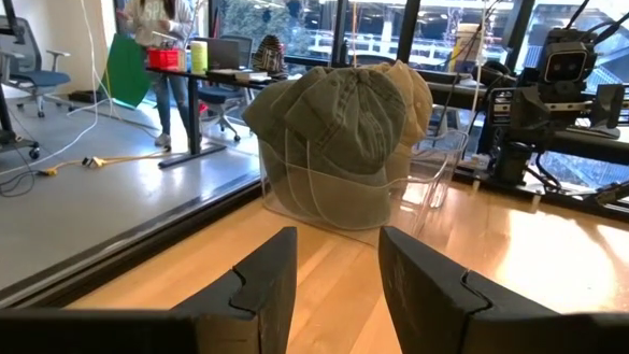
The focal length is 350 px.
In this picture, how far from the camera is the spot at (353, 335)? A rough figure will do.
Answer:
I'd estimate 0.31 m.
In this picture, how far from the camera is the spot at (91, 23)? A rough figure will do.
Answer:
I'd estimate 4.30 m.
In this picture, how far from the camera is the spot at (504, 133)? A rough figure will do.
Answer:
I'd estimate 0.66 m.
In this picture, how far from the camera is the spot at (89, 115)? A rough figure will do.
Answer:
I'd estimate 4.16 m.
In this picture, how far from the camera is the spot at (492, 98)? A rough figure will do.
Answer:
I'd estimate 0.54 m.
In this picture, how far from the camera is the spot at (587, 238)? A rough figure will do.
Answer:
I'd estimate 0.54 m.
